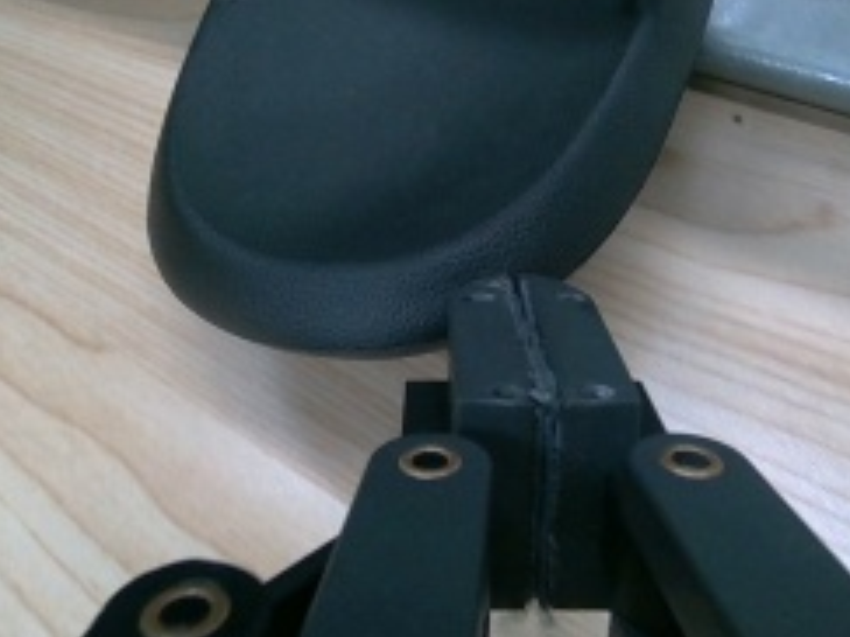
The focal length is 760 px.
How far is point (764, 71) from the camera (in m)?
0.158
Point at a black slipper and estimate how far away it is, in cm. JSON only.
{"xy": [431, 85], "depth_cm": 11.1}
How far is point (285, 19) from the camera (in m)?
0.127
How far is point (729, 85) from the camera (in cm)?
16.5
